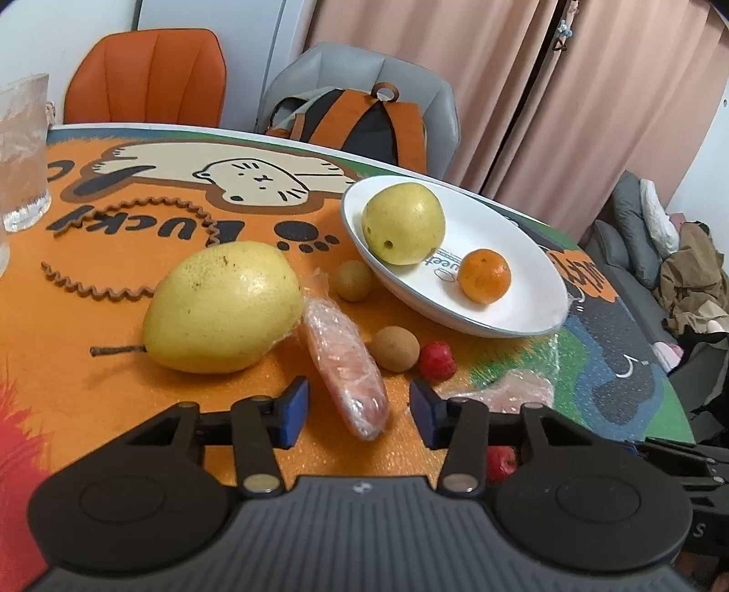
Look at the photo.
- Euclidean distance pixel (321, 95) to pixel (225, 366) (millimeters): 721
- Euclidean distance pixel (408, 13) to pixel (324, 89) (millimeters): 823
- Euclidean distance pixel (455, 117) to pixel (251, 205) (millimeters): 644
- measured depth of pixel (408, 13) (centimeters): 100.4
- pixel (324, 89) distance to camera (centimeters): 67.2
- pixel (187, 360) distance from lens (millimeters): 134
